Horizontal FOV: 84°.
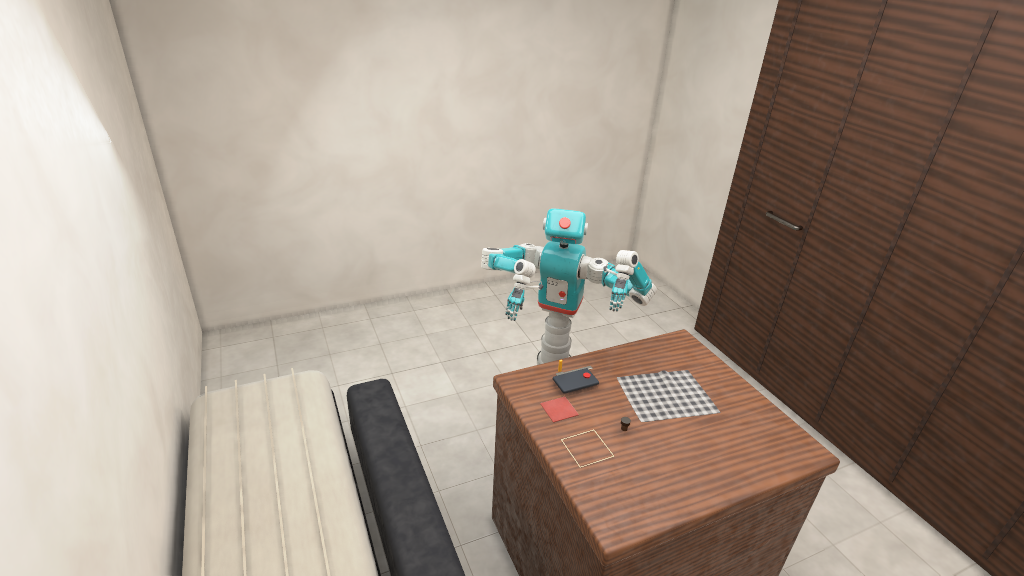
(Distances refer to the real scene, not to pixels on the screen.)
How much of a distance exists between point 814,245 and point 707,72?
139.5cm

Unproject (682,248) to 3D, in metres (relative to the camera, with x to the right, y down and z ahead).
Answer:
(1.234, -0.286, 4.131)

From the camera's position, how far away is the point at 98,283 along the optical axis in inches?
67.07

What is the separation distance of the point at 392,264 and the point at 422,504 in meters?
2.15

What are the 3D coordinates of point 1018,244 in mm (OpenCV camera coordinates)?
(1863, -160, 2099)

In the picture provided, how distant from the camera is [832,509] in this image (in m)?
2.64

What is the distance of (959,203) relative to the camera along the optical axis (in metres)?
2.25

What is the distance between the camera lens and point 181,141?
3.01 metres

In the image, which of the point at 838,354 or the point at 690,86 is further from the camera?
the point at 690,86

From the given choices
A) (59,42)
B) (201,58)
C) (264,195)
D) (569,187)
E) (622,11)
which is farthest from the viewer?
(569,187)

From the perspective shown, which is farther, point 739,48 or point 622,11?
point 622,11

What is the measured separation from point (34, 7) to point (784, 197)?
3123 mm

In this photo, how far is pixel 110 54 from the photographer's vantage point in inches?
95.94

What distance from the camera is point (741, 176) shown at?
3251mm

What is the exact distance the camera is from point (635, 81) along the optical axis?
155.78 inches

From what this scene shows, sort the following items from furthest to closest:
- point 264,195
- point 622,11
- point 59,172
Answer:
point 622,11, point 264,195, point 59,172

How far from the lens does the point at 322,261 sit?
3664mm

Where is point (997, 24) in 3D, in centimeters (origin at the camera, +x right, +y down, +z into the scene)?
(174.0, -94.4, 204.5)

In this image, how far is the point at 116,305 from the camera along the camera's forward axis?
1.84 metres

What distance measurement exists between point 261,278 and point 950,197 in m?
3.56

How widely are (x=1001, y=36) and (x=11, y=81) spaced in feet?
9.96

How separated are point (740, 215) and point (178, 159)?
3123 millimetres
